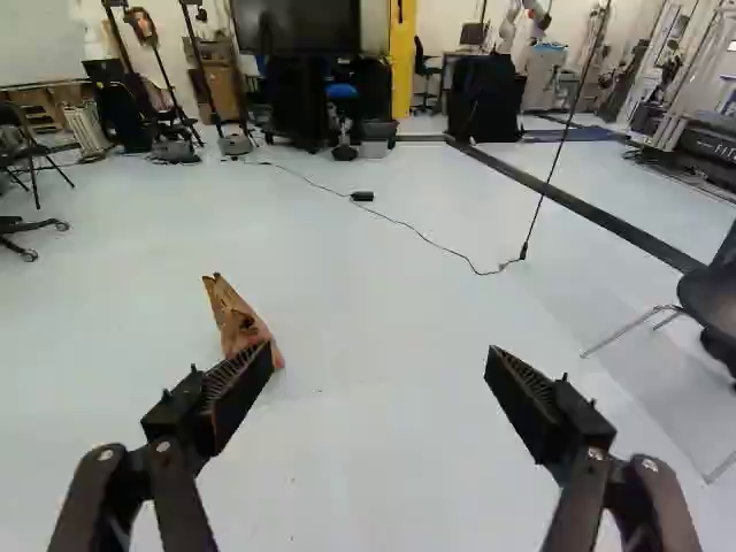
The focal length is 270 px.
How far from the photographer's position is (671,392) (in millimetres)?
1061

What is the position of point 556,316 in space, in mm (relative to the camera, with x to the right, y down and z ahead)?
(896, 144, 1384)

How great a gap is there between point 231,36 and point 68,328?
4.886m

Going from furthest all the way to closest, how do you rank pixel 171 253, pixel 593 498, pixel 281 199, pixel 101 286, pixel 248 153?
pixel 248 153, pixel 281 199, pixel 171 253, pixel 101 286, pixel 593 498

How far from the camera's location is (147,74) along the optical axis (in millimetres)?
4226

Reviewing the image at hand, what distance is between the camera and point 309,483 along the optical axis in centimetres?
84.0

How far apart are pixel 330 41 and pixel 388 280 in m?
2.778

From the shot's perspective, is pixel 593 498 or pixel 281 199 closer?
pixel 593 498

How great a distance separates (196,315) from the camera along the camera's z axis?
1364mm

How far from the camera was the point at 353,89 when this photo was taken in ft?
9.497

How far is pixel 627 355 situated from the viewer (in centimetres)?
120.6

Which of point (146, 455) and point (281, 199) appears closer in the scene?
point (146, 455)

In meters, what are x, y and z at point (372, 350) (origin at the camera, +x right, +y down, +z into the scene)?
(-0.033, 0.275, 1.223)

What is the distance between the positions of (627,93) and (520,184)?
442.5 centimetres

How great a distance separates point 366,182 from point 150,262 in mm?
1898

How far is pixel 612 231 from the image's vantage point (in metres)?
2.045

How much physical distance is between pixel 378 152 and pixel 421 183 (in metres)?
0.897

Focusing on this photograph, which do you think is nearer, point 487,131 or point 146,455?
point 146,455

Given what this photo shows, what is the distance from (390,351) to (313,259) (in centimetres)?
84.2

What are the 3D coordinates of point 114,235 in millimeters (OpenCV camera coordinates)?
(-1938, -391, 1961)

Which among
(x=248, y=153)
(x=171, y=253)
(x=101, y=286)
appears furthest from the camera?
(x=248, y=153)

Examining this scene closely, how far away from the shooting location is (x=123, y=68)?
8.976 feet

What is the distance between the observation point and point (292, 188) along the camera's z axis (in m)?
2.621
